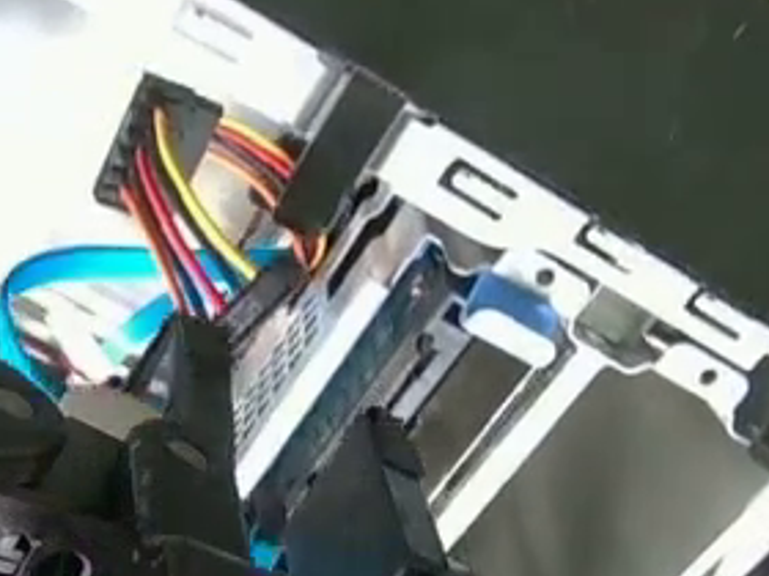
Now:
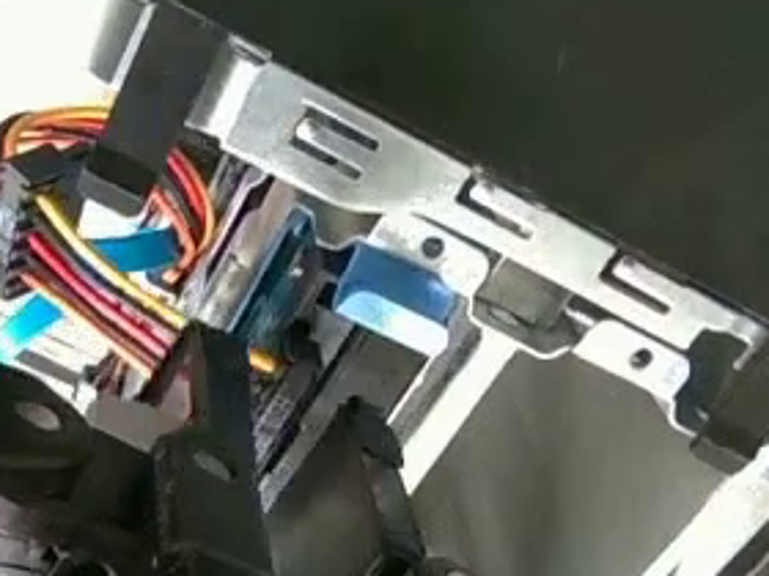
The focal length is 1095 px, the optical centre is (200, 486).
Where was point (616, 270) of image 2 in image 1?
[698, 303]
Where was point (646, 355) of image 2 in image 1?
[713, 374]
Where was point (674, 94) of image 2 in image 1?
[757, 168]
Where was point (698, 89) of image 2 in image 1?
out of view
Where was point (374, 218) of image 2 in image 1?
[502, 251]
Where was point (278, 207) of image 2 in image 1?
[409, 235]
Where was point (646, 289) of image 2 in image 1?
[722, 320]
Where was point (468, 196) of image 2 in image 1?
[584, 238]
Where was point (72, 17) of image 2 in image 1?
[284, 82]
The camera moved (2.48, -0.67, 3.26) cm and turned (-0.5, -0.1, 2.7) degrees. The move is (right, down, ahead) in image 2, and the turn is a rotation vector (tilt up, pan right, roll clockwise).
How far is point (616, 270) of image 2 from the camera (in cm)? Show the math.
Match in image 1: (698, 303)
Lens distortion: small
Corrected for the turn = (698, 303) rotated by (0.5, 0.1, -2.7) degrees = (692, 270)
Disparity in x = 692 − 616 = 76 px
Pixels from centre = 692 − 200 = 492 px
Depth = (focal length × move right − pixels from centre × move ahead) ÷ disparity = (1095 × 2.48 − 492 × 3.26) ÷ 76 = (2715.6 − 1603.92) ÷ 76 = 1111.68 ÷ 76 = 14.6 cm
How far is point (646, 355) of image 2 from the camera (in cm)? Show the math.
Match in image 1: (713, 374)
Lens distortion: small
Corrected for the turn = (713, 374) rotated by (0.5, 0.1, -2.7) degrees = (710, 340)
Disparity in x = 710 − 646 = 64 px
Pixels from centre = 710 − 200 = 510 px
Depth = (focal length × move right − pixels from centre × move ahead) ÷ disparity = (1095 × 2.48 − 510 × 3.26) ÷ 64 = (2715.6 − 1662.6) ÷ 64 = 1053 ÷ 64 = 16.5 cm
